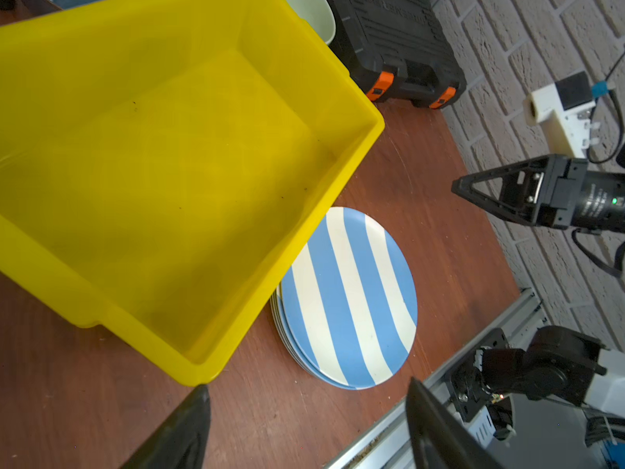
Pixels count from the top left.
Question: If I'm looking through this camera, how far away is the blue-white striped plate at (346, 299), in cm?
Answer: The depth is 34.4 centimetres.

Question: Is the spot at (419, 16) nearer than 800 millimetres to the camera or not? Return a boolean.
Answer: True

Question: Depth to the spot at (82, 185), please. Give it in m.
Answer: Depth: 0.239 metres.

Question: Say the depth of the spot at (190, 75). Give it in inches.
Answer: The depth is 13.4 inches.

